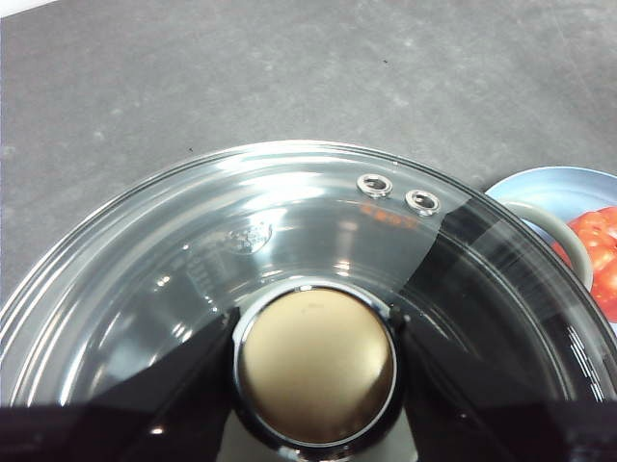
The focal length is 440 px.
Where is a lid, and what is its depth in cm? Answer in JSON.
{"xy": [416, 278], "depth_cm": 17.9}
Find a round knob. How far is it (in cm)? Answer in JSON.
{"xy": [315, 370], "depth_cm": 10.1}
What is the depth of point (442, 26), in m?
0.513
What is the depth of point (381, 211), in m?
0.179
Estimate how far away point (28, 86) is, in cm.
45.2
